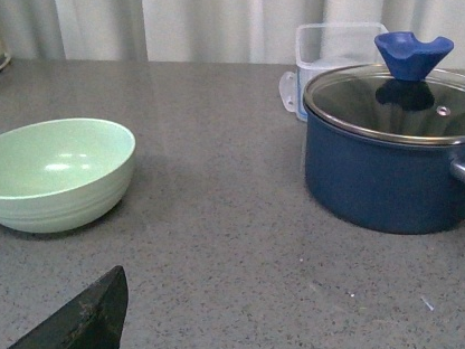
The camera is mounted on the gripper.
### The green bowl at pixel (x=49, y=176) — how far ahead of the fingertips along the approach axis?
28.7 cm

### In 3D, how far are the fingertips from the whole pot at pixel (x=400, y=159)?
24.2 cm

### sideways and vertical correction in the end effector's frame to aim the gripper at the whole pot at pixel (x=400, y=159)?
right: 8.9 cm / down: 7.9 cm

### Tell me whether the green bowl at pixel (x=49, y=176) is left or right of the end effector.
left

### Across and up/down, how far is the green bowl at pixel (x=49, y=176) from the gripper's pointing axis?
left: 21.3 cm / down: 13.8 cm

